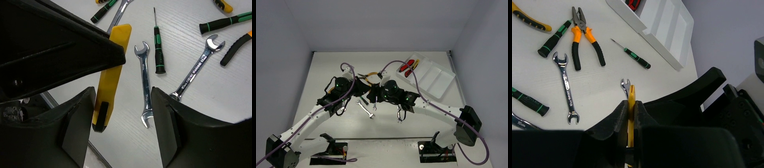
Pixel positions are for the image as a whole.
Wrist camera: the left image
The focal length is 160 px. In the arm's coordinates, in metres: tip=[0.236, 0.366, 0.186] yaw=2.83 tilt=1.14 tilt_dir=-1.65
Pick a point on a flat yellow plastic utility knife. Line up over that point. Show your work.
Flat yellow plastic utility knife: at (112, 69)
Where the gripper would land: (122, 90)
Offset right in the picture ≈ 0.007 m, ignoring height (the point only appears left of the landing spot because of the viewpoint)
Offset up in the picture ≈ 0.013 m
Picture right, in the arm's axes = (cos(yaw), sin(yaw)) = (cos(2.83), sin(2.83)) = (-0.952, 0.307)
Picture up, in the arm's axes = (-sin(yaw), cos(yaw)) = (-0.307, -0.952)
Move = offset right × picture right + offset up × picture up = 0.007 × (-0.952, 0.307) + 0.013 × (-0.307, -0.952) = (-0.011, -0.010) m
New position = tip + move = (0.236, 0.366) + (-0.011, -0.010) = (0.225, 0.356) m
Length of the move = √((-0.011)² + (-0.010)²) = 0.015 m
Lined up before the move (within 0.02 m)? 0.015 < 0.02, so yes
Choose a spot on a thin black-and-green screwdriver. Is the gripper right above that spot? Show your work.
Thin black-and-green screwdriver: at (157, 45)
Where the gripper would land: (122, 90)
Offset right in the picture ≈ -0.011 m, ignoring height (the point only appears right of the landing spot because of the viewpoint)
Offset up in the picture ≈ 0.102 m
Picture right, in the arm's axes = (cos(yaw), sin(yaw)) = (cos(2.83), sin(2.83)) = (-0.952, 0.307)
Picture up, in the arm's axes = (-sin(yaw), cos(yaw)) = (-0.307, -0.952)
Move = offset right × picture right + offset up × picture up = -0.011 × (-0.952, 0.307) + 0.102 × (-0.307, -0.952) = (-0.021, -0.100) m
New position = tip + move = (0.236, 0.366) + (-0.021, -0.100) = (0.215, 0.266) m
Length of the move = √((-0.021)² + (-0.100)²) = 0.102 m
Lined up (within 0.02 m)? 0.102 ≥ 0.02, so no
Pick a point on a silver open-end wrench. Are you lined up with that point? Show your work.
Silver open-end wrench: at (145, 83)
Where the gripper would land: (122, 90)
Offset right in the picture ≈ -0.042 m, ignoring height (the point only appears right of the landing spot because of the viewpoint)
Offset up in the picture ≈ 0.030 m
Picture right, in the arm's axes = (cos(yaw), sin(yaw)) = (cos(2.83), sin(2.83)) = (-0.952, 0.307)
Picture up, in the arm's axes = (-sin(yaw), cos(yaw)) = (-0.307, -0.952)
Move = offset right × picture right + offset up × picture up = -0.042 × (-0.952, 0.307) + 0.030 × (-0.307, -0.952) = (0.031, -0.041) m
New position = tip + move = (0.236, 0.366) + (0.031, -0.041) = (0.267, 0.325) m
Length of the move = √(0.031² + (-0.041)²) = 0.051 m
Lined up (within 0.02 m)? 0.051 ≥ 0.02, so no
